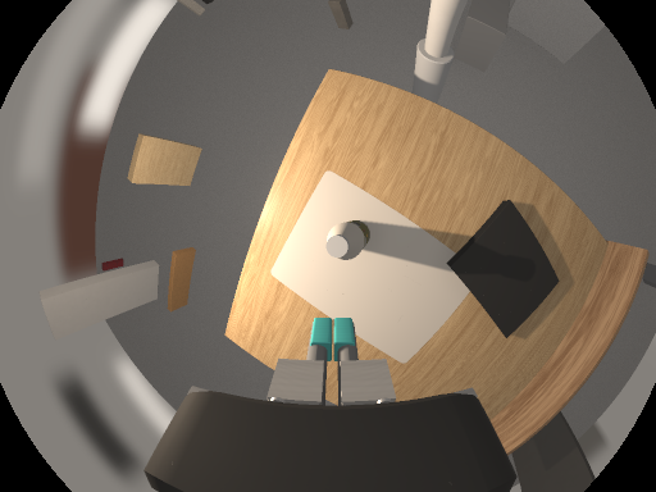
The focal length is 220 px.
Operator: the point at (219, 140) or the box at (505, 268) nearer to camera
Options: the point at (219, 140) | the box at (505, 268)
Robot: the box at (505, 268)
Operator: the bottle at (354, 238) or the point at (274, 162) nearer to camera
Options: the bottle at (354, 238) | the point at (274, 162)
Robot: the bottle at (354, 238)
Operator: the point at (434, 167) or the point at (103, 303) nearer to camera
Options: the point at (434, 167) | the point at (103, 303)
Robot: the point at (434, 167)
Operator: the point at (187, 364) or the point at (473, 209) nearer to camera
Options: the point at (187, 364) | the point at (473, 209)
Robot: the point at (473, 209)
